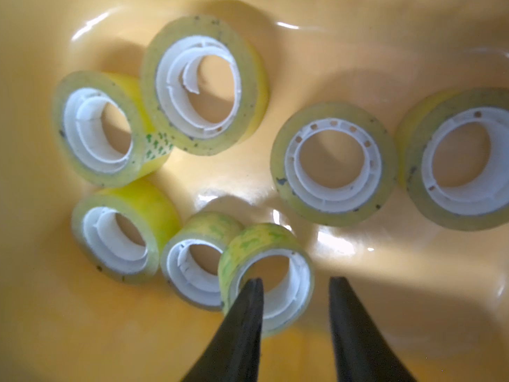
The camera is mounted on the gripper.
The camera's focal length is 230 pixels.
teleop check: sideways distance from claw to the yellow-green tape roll at x=126, y=260?
Answer: left: 0.082 m
If I'm looking through this camera, how far away is the yellow-green tape roll at x=126, y=260?
Answer: 0.117 m
From fingertips to the yellowish roll at x=89, y=89, what's the distance?
Answer: 0.113 m
